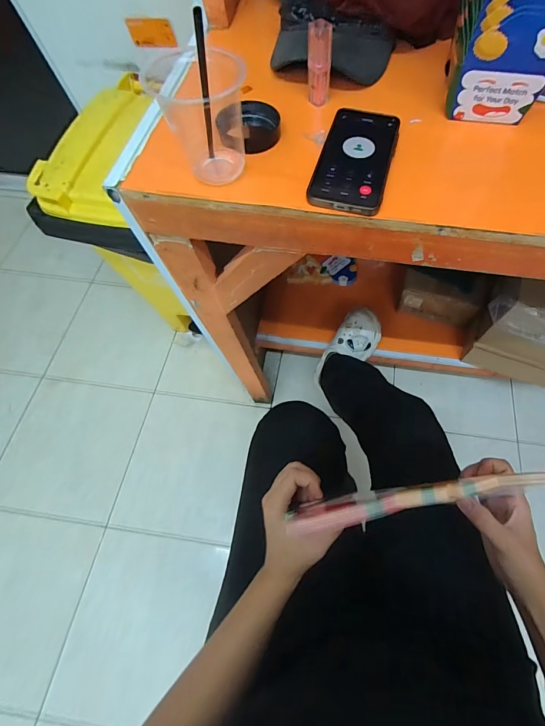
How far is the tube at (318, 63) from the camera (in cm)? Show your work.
Edge pixels: (320, 18), (318, 107)
Actual size across the view: about 10.6 cm
Apparent size = sqrt((320 - 318)^2 + (107 - 18)^2) = 89 px
Focal length: about 350 px
Depth = focal length * actual size / apparent size = 350 * 10.6 / 89 = 41.7 cm
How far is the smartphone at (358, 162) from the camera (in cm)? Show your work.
Edge pixels: (366, 111), (340, 210)
Actual size across the view: about 11.7 cm
Apparent size = sqrt((366 - 340)^2 + (210 - 111)^2) = 102 px
Depth = focal length * actual size / apparent size = 350 * 11.7 / 102 = 40.1 cm
